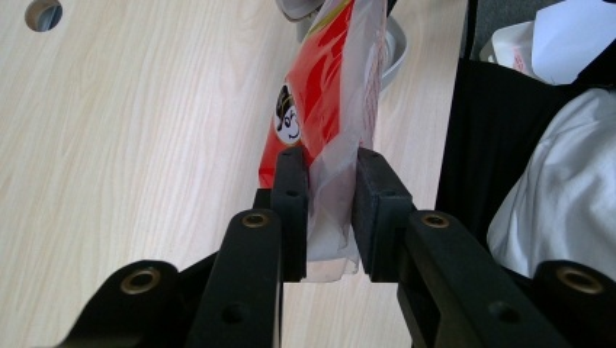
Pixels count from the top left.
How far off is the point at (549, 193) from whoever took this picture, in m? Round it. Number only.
0.34
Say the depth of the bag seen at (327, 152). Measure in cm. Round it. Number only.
10
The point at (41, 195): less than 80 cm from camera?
Yes.
